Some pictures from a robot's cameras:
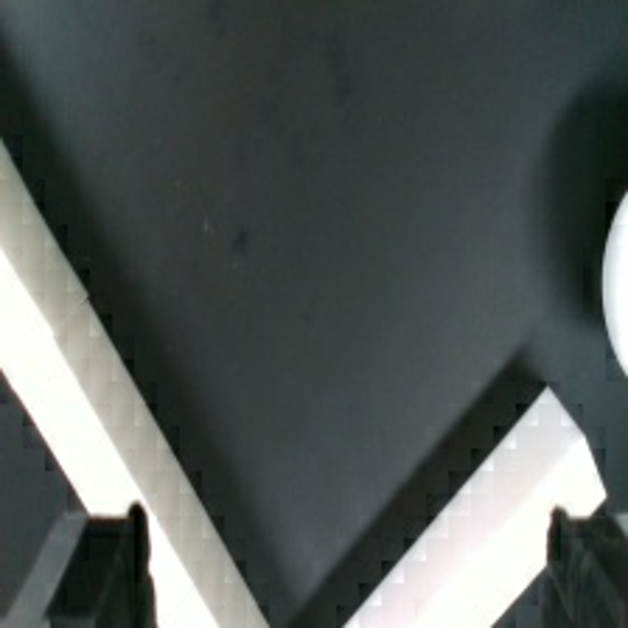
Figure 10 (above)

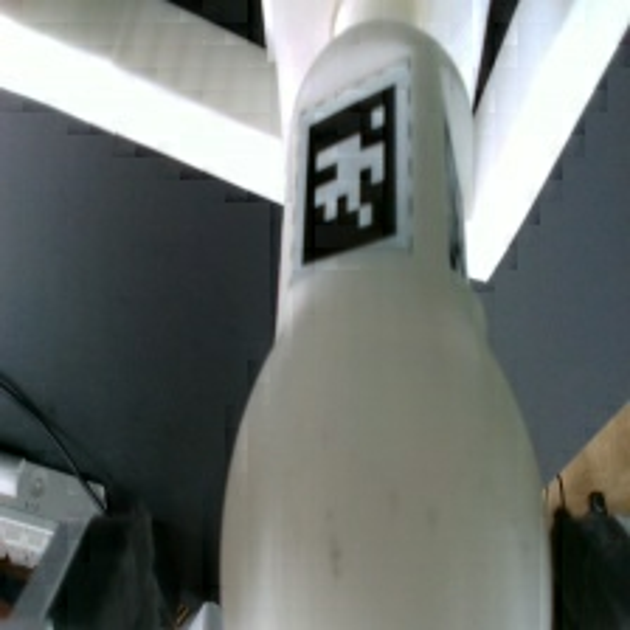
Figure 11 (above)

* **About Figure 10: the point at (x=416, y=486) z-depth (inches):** 8.6
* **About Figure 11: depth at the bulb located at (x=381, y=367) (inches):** 2.9
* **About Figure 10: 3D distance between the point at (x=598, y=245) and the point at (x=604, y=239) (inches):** 0.1
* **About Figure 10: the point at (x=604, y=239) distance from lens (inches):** 7.9
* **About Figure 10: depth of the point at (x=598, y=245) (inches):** 7.9
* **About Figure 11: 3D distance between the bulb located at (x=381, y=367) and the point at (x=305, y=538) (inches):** 0.8
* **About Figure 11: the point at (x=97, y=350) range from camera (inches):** 12.5
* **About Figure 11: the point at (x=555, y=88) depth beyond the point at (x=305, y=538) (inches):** 3.7
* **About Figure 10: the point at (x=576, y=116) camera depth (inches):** 7.5
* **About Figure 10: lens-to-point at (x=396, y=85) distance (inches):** 7.3
